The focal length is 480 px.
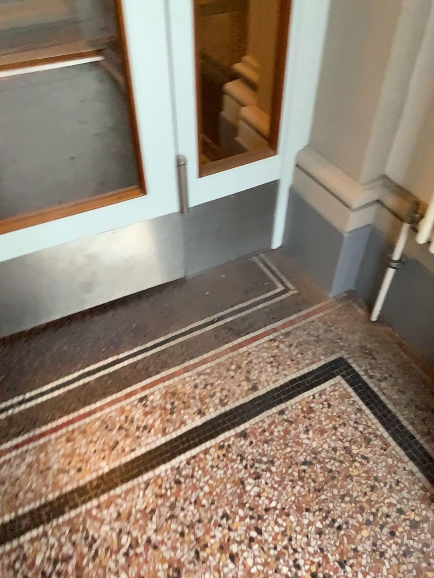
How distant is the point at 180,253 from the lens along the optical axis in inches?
66.8

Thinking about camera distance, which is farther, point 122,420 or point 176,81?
point 122,420

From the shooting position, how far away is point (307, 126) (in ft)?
5.12

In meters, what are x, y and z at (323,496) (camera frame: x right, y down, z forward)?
(0.28, 0.55, 1.24)

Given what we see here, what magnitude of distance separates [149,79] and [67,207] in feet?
1.43

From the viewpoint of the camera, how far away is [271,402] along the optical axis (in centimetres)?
143

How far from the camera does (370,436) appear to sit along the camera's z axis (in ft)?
4.44

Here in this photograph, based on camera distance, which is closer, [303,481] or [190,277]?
[303,481]

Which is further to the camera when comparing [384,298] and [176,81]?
[384,298]

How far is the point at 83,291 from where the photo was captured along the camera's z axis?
1.62 meters

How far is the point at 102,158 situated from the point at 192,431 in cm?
154

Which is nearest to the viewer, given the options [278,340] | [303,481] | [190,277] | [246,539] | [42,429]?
[246,539]

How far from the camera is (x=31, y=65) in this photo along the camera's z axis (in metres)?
3.23

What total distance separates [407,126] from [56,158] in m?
1.68

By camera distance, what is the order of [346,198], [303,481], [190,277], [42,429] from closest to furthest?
1. [303,481]
2. [42,429]
3. [346,198]
4. [190,277]

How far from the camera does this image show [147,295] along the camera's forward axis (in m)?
1.73

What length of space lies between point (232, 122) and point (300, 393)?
1.16 m

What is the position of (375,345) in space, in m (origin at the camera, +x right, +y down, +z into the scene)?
(0.52, 0.20, 1.57)

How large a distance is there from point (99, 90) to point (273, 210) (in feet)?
5.82

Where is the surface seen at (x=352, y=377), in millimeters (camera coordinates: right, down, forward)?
(425, 293, 1490)

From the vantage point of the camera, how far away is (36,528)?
1.19 meters

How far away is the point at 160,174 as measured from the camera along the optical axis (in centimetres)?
144

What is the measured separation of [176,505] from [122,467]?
0.59 ft
